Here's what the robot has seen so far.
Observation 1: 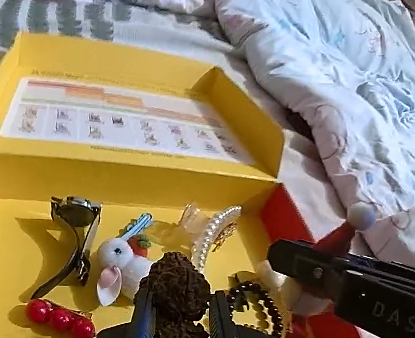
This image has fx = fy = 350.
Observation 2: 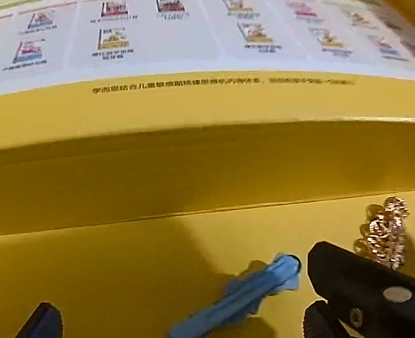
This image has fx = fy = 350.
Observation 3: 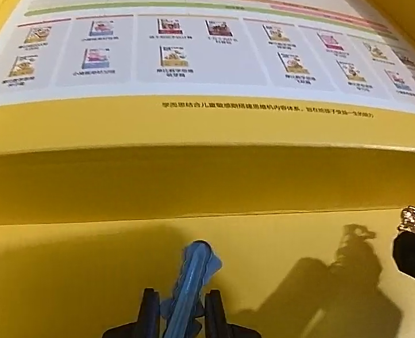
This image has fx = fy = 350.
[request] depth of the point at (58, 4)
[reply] 19.6 cm
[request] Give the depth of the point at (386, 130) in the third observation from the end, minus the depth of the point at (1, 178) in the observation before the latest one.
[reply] 48.6 cm
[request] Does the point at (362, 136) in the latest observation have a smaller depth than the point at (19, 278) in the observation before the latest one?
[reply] no
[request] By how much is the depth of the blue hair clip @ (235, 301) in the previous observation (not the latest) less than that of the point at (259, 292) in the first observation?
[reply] 19.8 cm
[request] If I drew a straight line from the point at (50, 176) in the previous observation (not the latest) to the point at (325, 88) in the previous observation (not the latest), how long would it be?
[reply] 10.5 cm
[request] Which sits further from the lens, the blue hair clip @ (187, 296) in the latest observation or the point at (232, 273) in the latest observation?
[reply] the point at (232, 273) in the latest observation
